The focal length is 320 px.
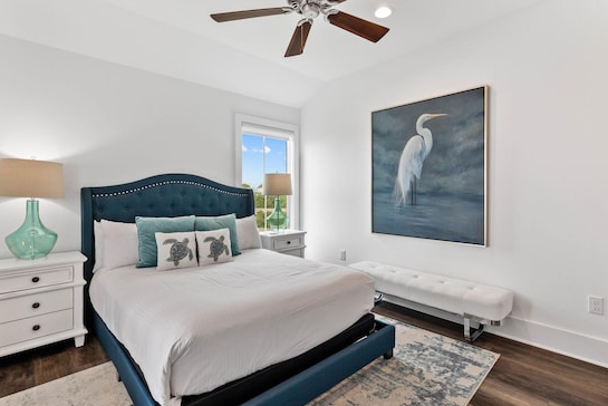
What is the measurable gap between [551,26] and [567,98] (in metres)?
0.59

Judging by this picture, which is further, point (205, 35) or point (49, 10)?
point (205, 35)

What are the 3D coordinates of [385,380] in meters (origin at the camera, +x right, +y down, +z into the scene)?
(0.54, 1.17, 2.16)

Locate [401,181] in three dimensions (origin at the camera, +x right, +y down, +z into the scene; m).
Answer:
(1.07, -0.24, 3.48)

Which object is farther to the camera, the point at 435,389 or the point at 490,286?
the point at 490,286

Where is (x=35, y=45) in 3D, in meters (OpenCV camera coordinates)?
(-2.28, -1.35, 2.79)

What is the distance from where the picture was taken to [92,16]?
271 centimetres

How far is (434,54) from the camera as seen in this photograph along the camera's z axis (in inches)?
124

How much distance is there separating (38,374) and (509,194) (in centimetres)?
382

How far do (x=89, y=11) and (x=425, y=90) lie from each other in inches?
122

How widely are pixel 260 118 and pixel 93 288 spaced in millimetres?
2680

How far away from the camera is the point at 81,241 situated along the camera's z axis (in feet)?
9.90

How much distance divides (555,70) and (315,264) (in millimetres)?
2420

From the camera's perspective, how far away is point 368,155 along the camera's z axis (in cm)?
387

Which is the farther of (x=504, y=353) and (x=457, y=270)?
(x=457, y=270)

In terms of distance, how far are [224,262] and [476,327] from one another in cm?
234

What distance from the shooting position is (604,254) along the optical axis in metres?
2.27

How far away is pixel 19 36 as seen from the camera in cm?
271

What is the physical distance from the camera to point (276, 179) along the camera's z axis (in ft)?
13.3

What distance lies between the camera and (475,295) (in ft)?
8.56

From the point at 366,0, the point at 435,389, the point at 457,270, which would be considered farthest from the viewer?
the point at 457,270

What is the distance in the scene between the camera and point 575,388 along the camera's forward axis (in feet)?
6.69

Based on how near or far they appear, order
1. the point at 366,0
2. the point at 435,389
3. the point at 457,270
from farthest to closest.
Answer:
1. the point at 457,270
2. the point at 366,0
3. the point at 435,389
